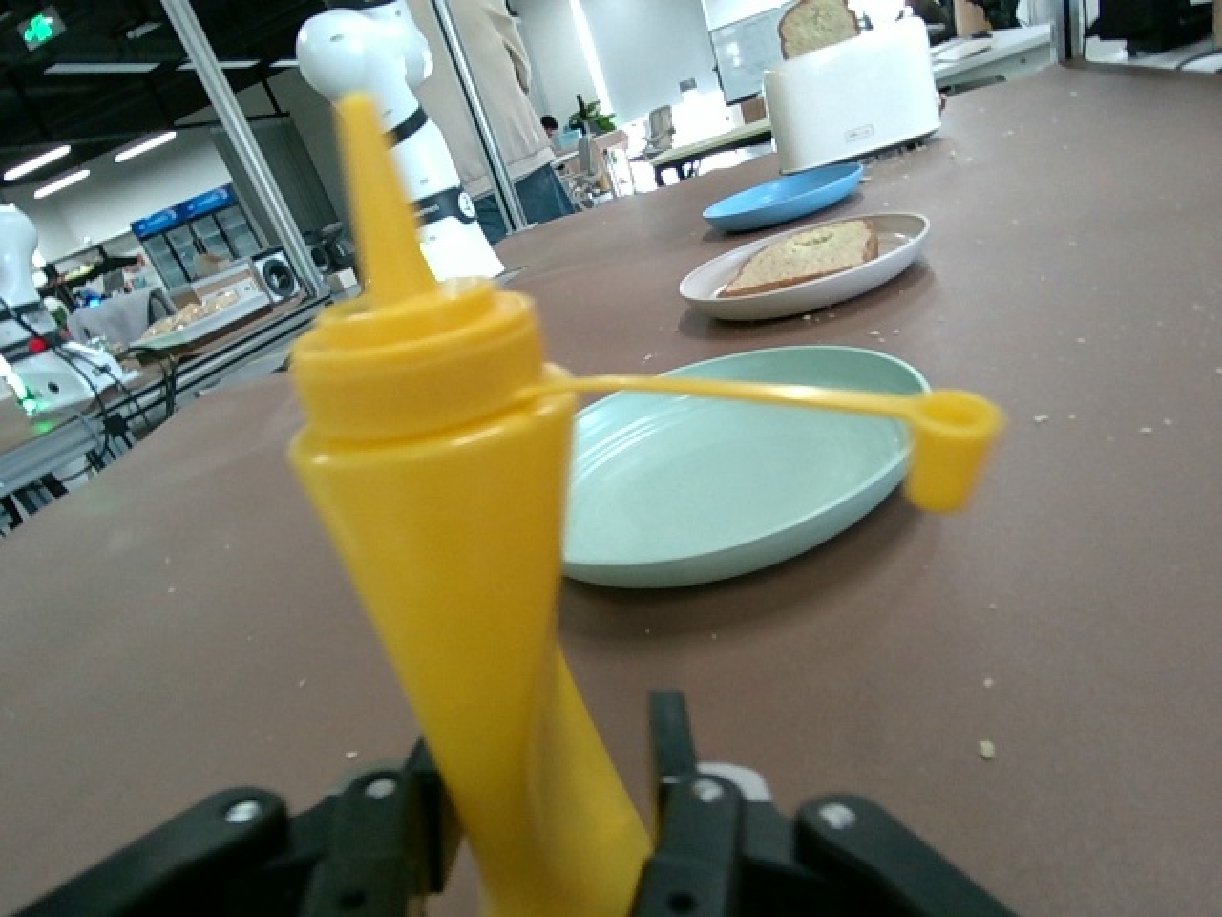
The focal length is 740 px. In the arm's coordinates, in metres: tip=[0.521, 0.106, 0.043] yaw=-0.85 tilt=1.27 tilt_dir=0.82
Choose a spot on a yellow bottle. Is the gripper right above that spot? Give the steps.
Yellow bottle: pixel (434, 472)
Where the gripper would land: (635, 870)
Gap right in the picture ≈ 0.019 m (measured in the arm's xy plane; from this camera angle, the point appears left of the landing spot)
Gap up in the picture ≈ -0.051 m (measured in the arm's xy plane; from this camera angle, the point appears above the landing spot)
Picture right, in the arm's axes = (cos(yaw), sin(yaw)) = (cos(-0.85), sin(-0.85)) = (0.660, -0.751)
Picture up, in the arm's axes = (-sin(yaw), cos(yaw)) = (0.751, 0.660)
Move = gap right × picture right + gap up × picture up = 0.019 × (0.660, -0.751) + (-0.051) × (0.751, 0.660) = (-0.026, -0.048) m
Target = tip + move = (0.521, 0.106) + (-0.026, -0.048) = (0.495, 0.058) m
Distance to move = √((-0.026)² + (-0.048)²) = 0.055 m
Lined up (within 0.02 m)? 0.055 ≥ 0.02, so no
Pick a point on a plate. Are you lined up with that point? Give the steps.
Plate: pixel (694, 491)
Where the gripper would land: (635, 870)
Gap right in the picture ≈ 0.037 m
Gap up in the picture ≈ 0.177 m
Picture right, in the arm's axes = (cos(yaw), sin(yaw)) = (cos(-0.85), sin(-0.85)) = (0.660, -0.751)
Picture up, in the arm's axes = (-sin(yaw), cos(yaw)) = (0.751, 0.660)
Move = gap right × picture right + gap up × picture up = 0.037 × (0.660, -0.751) + 0.177 × (0.751, 0.660) = (0.157, 0.089) m
Target = tip + move = (0.521, 0.106) + (0.157, 0.089) = (0.678, 0.195) m
Distance to move = √(0.157² + 0.089²) = 0.180 m
Lined up (within 0.02 m)? 0.180 ≥ 0.02, so no
